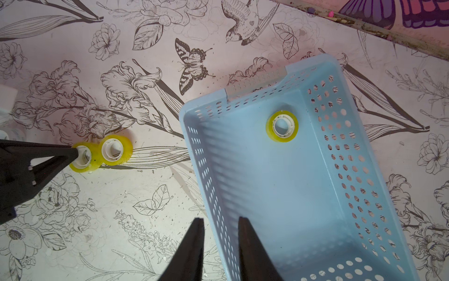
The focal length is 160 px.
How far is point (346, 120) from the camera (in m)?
0.207
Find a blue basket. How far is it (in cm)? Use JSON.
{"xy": [306, 186], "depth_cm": 27.0}
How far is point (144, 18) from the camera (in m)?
0.291
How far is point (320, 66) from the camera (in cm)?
20.6
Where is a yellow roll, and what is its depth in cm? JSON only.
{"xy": [283, 137], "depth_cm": 25.8}
